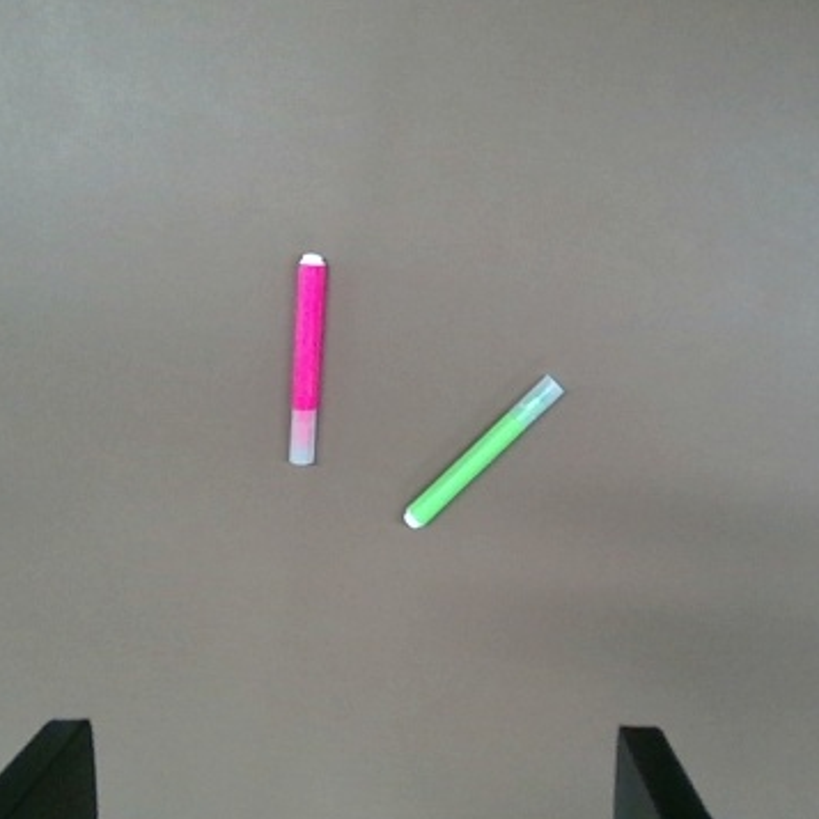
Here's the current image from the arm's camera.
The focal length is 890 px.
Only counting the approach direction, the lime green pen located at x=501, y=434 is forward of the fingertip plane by 16.0 inches.
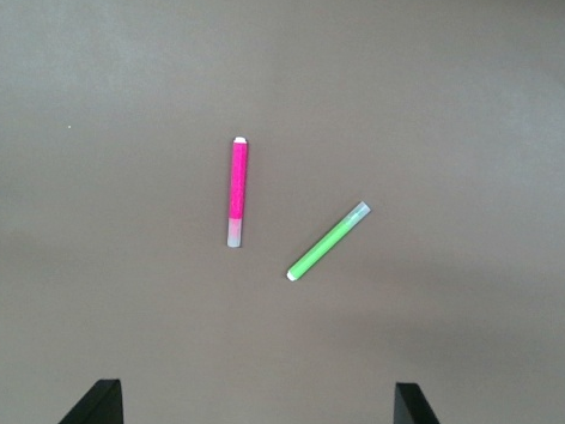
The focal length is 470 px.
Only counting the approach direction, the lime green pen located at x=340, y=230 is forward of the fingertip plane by 16.0 inches.
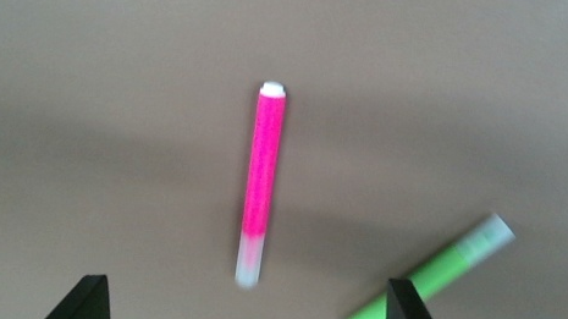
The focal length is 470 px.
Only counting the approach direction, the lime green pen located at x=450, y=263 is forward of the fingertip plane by 5.2 inches.
